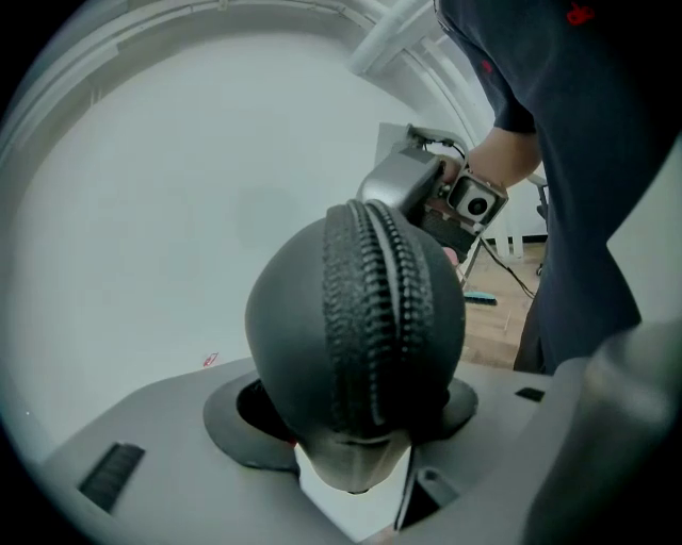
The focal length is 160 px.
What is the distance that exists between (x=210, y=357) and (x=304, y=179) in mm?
796

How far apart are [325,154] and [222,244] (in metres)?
0.59

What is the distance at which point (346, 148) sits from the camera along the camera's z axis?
0.71 metres

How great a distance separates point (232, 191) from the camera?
1.617 ft

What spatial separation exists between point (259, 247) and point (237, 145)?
1.453ft

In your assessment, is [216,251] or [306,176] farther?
[306,176]

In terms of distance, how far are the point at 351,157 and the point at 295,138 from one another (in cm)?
28.6

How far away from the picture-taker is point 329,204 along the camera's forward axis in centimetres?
67.6

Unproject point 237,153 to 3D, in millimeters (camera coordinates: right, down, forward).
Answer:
(-417, -467, 484)

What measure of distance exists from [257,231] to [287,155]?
35.4 cm

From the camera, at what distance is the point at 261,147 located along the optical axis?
1.723 feet

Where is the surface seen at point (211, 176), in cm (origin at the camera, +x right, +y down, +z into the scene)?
(-48.9, -35.8, 45.0)

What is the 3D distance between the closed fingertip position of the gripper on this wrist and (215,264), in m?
0.59

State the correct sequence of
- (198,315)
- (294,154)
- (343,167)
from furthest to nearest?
(343,167) → (294,154) → (198,315)

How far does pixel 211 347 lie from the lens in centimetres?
46.6

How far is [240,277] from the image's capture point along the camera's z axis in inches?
20.54

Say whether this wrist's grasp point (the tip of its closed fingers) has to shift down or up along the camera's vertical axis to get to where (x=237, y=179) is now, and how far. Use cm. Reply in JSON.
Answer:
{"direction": "up", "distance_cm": 40.3}

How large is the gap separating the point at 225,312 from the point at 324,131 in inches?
36.30

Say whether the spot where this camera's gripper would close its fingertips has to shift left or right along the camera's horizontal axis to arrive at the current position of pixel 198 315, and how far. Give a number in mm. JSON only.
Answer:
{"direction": "left", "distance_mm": 520}

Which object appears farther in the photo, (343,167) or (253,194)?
(343,167)

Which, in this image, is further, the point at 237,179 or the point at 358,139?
the point at 358,139

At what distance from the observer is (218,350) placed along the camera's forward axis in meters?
0.48

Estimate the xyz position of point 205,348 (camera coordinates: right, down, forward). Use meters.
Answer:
(-0.509, 0.286, 0.455)

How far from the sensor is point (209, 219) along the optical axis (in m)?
0.46

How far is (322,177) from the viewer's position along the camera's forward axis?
0.65m

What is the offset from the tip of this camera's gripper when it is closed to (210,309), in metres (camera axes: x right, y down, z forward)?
(-0.478, 0.081, 0.362)

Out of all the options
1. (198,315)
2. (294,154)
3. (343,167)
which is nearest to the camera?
(198,315)
